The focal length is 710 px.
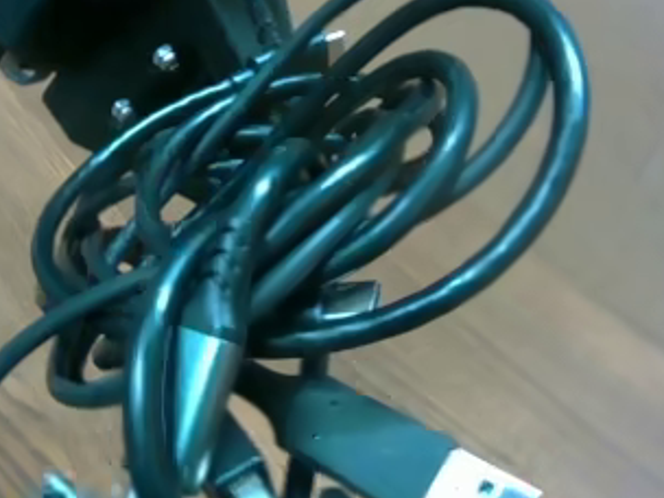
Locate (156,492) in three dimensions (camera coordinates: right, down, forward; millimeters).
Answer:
(-25, 35, 98)

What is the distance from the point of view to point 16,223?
61.9 centimetres

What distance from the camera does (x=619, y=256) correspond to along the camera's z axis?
738 millimetres

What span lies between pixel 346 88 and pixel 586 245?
25.53 inches

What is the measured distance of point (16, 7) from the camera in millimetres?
172

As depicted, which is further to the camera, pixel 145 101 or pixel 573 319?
pixel 573 319

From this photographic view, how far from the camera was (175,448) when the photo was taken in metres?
0.102

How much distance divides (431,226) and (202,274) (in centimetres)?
68.6

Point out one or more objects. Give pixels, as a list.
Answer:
- silver USB plug (446,490)

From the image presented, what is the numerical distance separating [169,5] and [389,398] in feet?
1.416

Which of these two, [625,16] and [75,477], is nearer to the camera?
[75,477]

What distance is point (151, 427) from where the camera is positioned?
10.1 cm

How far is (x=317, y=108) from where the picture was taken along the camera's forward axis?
0.534ft

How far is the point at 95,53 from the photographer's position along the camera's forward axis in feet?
0.634

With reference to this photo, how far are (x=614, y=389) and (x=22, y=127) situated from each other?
25.38 inches

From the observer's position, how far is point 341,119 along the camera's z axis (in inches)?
6.28

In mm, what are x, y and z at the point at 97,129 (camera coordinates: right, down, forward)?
(-68, -35, 200)
